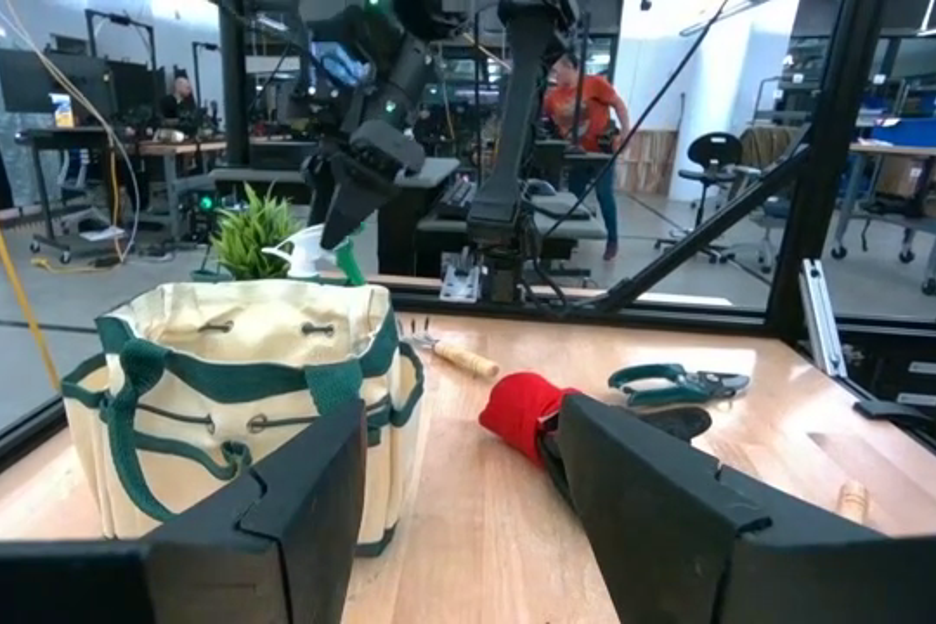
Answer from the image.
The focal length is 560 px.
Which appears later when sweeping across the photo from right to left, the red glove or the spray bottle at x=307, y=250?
the spray bottle

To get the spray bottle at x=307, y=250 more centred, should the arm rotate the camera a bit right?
no

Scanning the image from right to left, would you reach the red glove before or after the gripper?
before

